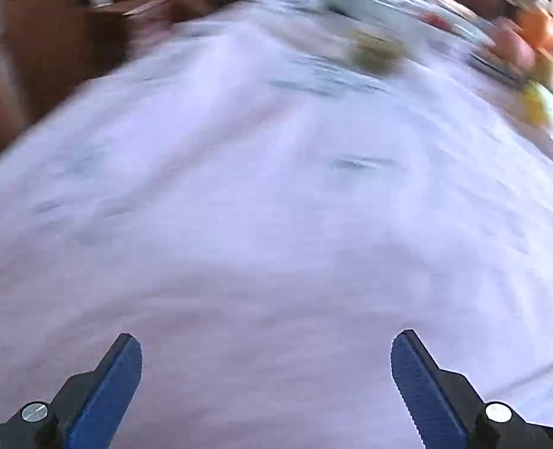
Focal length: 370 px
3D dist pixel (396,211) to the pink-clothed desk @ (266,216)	0.086 meters.
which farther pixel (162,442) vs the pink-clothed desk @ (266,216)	The pink-clothed desk @ (266,216).
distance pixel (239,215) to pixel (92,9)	1.661 meters.
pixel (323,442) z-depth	0.135 meters.
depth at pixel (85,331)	0.142 meters.
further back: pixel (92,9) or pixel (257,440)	Pixel (92,9).
